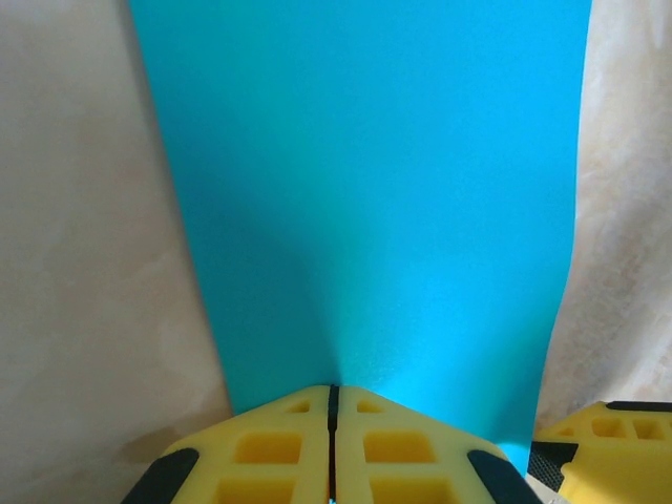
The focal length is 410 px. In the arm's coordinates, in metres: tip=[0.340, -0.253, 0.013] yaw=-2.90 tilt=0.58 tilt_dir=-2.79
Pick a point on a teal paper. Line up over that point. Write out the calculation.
Teal paper: pixel (372, 152)
Where the gripper would land: (330, 404)
Gap right in the picture ≈ 0.008 m
Gap up in the picture ≈ 0.057 m
Picture right, in the arm's axes = (cos(yaw), sin(yaw)) = (cos(-2.90), sin(-2.90)) = (-0.971, -0.239)
Picture up, in the arm's axes = (-sin(yaw), cos(yaw)) = (0.239, -0.971)
Move = gap right · picture right + gap up · picture up = 0.008 · (-0.971, -0.239) + 0.057 · (0.239, -0.971) = (0.006, -0.057) m
Target = tip + move = (0.340, -0.253) + (0.006, -0.057) = (0.346, -0.310) m
Distance to move = √(0.006² + (-0.057)²) = 0.057 m
Already lined up (within 0.02 m)? 0.057 ≥ 0.02, so no
